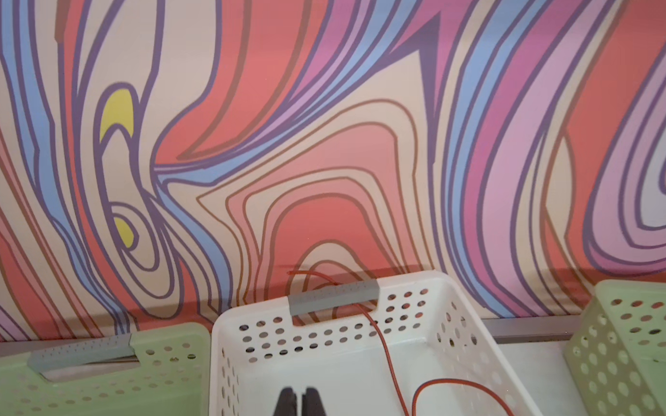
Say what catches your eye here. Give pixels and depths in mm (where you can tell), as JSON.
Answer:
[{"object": "white basket", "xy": [406, 316], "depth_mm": 314}, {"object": "dark red cable", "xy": [456, 381]}, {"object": "wall-side handle", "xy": [331, 298]}]

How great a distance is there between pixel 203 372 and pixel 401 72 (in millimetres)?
243

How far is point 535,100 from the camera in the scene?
0.821 feet

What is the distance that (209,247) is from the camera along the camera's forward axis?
0.957 ft

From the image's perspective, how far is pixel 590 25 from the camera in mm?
226

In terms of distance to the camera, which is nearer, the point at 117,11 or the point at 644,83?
the point at 117,11

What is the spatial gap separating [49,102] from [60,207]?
8.9 centimetres

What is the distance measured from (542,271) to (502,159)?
14.6cm

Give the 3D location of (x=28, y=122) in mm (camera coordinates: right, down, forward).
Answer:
(-220, -58, 212)

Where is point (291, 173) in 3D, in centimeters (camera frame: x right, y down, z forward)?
(-3.5, -2.5, 26.0)

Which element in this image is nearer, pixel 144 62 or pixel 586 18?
pixel 144 62

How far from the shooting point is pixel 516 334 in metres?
0.360

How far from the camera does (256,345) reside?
28.3 centimetres

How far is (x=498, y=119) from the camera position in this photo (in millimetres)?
255

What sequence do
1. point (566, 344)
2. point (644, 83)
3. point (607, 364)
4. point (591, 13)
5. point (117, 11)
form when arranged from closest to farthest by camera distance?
point (117, 11)
point (591, 13)
point (644, 83)
point (607, 364)
point (566, 344)

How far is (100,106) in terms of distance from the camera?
21.3 centimetres

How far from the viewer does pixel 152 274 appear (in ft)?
0.992

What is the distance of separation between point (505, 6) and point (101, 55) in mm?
253
